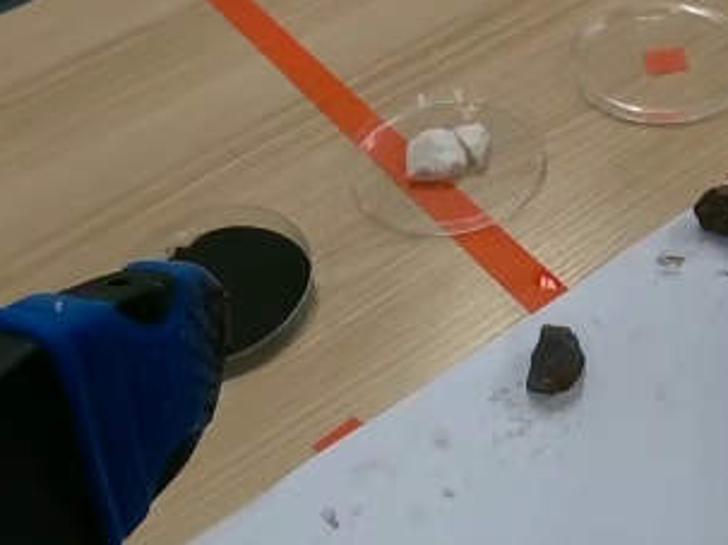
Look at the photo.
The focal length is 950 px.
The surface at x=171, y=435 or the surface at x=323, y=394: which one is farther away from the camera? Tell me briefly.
That would be the surface at x=323, y=394.
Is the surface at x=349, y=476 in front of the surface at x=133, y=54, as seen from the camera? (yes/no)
Yes.
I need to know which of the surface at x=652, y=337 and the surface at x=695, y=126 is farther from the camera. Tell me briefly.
The surface at x=695, y=126, it's more distant.
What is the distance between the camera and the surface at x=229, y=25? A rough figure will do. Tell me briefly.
It's roughly 22 inches from the lens.
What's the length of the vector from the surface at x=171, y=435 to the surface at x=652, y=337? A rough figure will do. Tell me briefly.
Looks like 11 inches.
